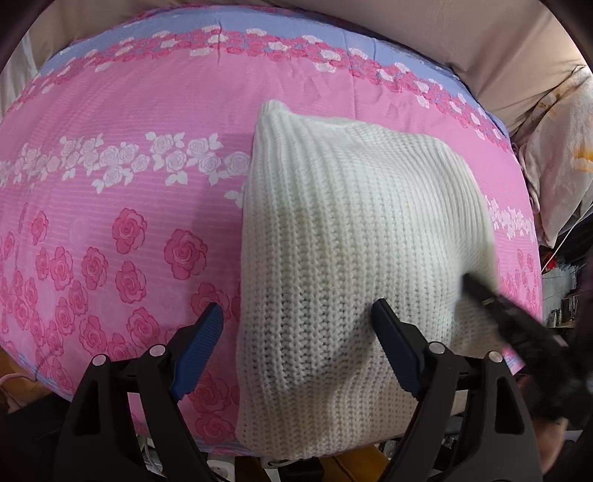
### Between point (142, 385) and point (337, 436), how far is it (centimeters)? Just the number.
10.1

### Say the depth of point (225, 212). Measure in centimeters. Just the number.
17.6

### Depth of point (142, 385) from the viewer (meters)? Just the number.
0.049

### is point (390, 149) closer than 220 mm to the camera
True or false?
True

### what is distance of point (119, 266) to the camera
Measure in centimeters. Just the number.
14.3

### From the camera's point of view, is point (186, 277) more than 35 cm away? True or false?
False

